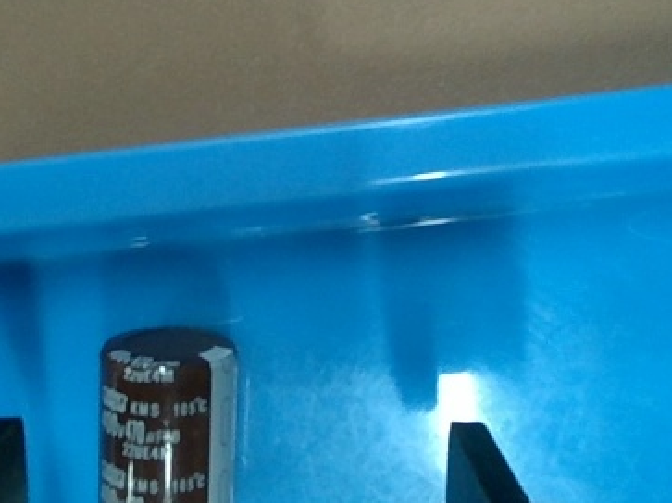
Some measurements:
[request] Tell me the distance between the camera and the brown cylindrical capacitor at [171, 448].
[reply] 149 millimetres
[request] How big is the depth gap between the spot at [306, 381] and the spot at [326, 172]?
[reply] 38 millimetres
[request] Compute the depth of the spot at [552, 245] in camera coordinates.
[reply] 171 millimetres
